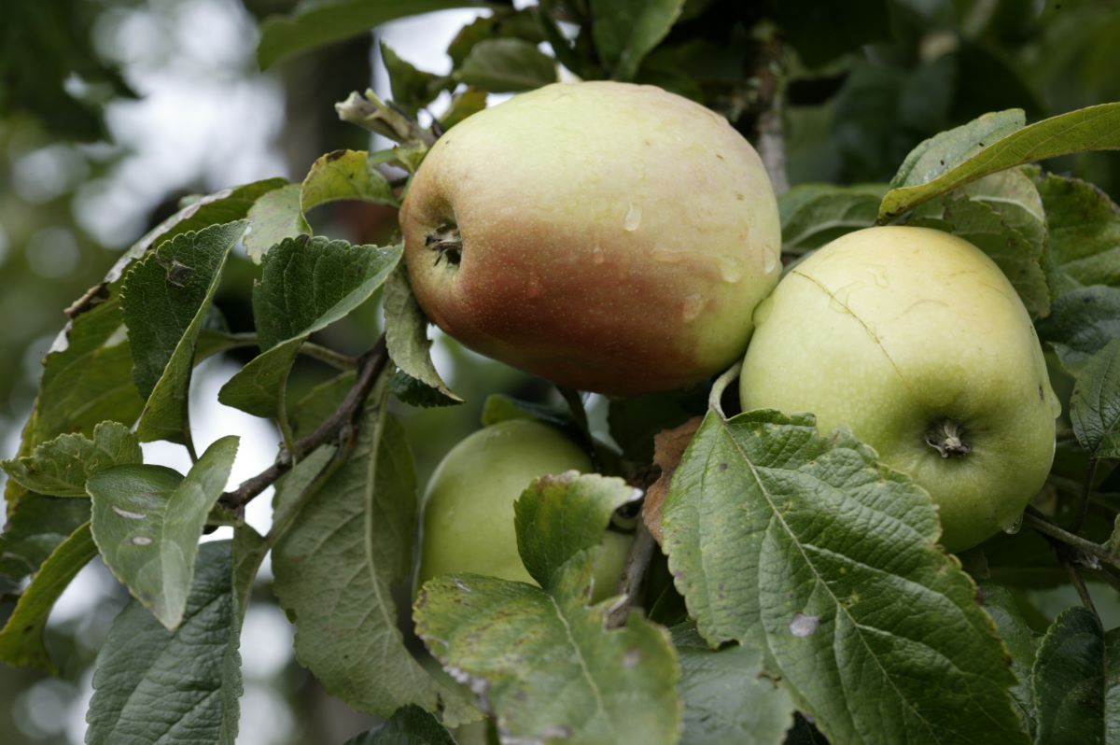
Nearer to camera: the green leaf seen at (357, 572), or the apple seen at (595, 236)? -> the apple
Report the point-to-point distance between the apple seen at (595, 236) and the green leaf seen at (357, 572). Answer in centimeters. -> 10.9 cm
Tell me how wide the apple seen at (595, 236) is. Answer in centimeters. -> 7.7 cm
